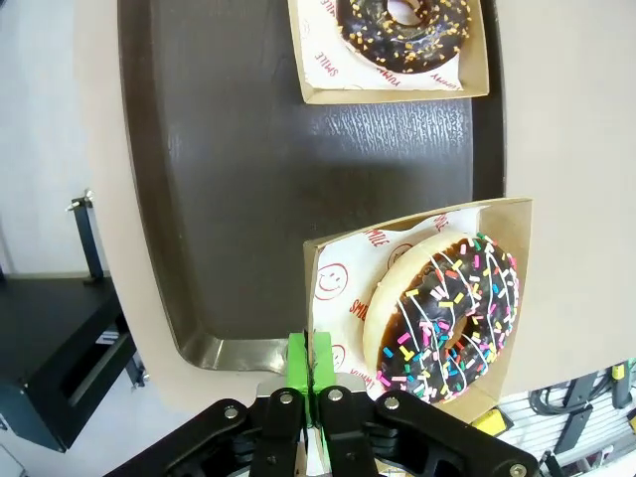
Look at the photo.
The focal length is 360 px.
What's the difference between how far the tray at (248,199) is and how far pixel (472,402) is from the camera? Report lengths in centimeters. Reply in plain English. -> The extra depth of the tray at (248,199) over pixel (472,402) is 8.5 cm.
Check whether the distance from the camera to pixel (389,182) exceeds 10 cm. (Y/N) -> Y.
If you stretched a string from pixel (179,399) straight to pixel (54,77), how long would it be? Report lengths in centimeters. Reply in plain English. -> Pixel (179,399) and pixel (54,77) sit about 132.0 cm from each other.
